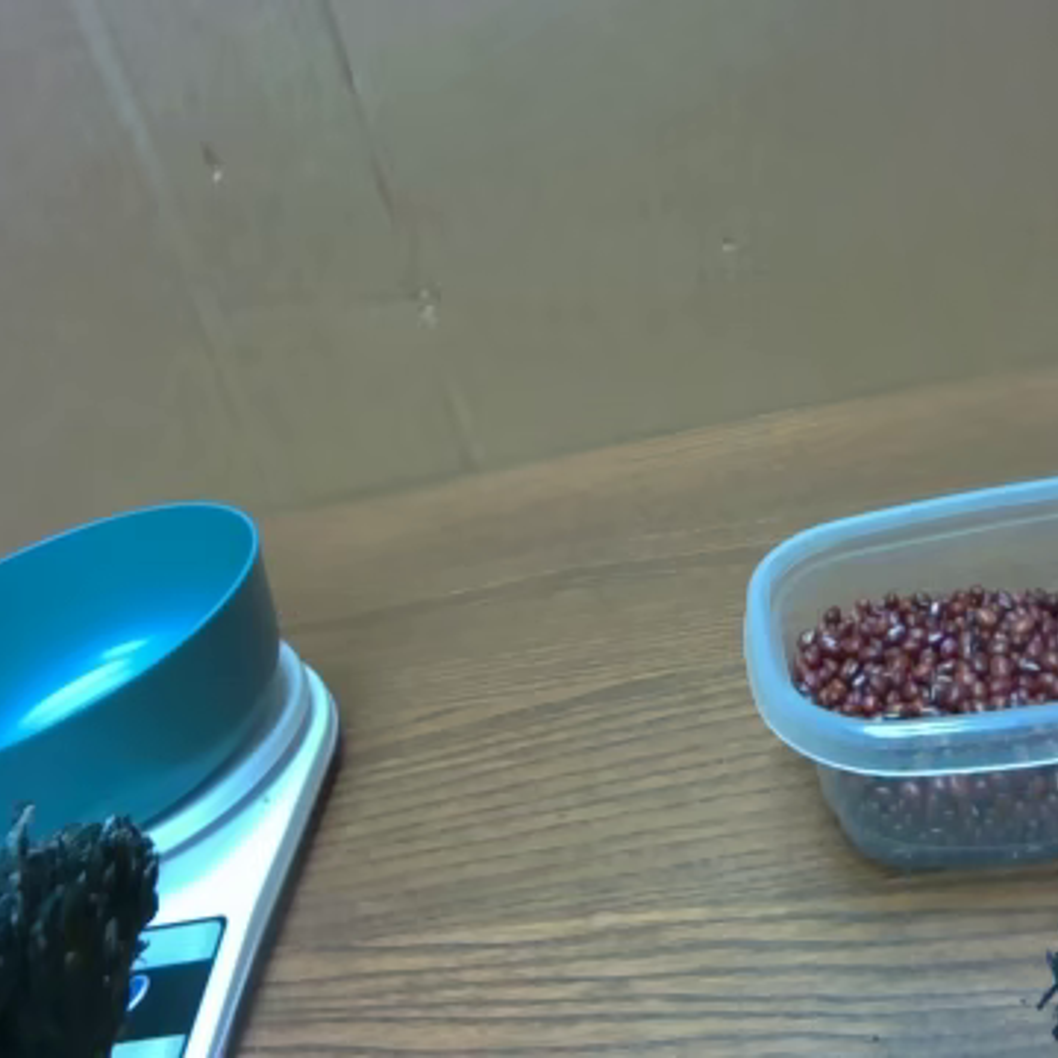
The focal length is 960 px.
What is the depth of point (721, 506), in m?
0.528
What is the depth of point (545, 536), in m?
0.544
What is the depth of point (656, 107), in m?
0.540
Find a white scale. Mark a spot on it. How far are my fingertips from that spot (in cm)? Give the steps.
Where the fingertips would meet: pixel (619, 875), depth ≈ 9.5 cm
White scale: pixel (227, 839), depth ≈ 34.5 cm
Ahead = object depth - fingertip depth = 34.5 - 9.5 = 25.0 cm
Right of the fingertips ≈ -14.3 cm
Down from the fingertips ≈ 7.9 cm
Total distance = √(ahead² + right² + down²) = √(25.0² + (-14.3)² + 7.9²) = 29.9 cm
